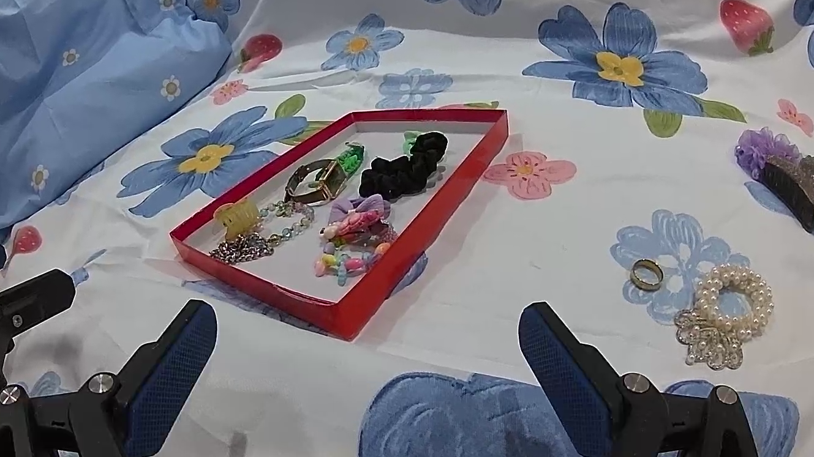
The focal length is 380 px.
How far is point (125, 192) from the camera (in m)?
0.458
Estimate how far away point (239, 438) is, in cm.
13.0
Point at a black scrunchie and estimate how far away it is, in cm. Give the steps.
Pixel: (407, 164)
Opposite edges: (360, 195), (446, 149)
Size in the image = √((446 − 360)² + (195 − 149)²) = 98 px
Physical size ≈ 8.6 cm
Depth = focal length × physical size / size in the image = 380 × 8.6 / 98 = 33.3 cm
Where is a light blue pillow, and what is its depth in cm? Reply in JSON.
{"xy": [81, 63], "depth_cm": 63.6}
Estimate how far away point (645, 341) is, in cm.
14.6
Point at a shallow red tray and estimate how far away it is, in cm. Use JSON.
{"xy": [421, 240], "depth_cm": 24.4}
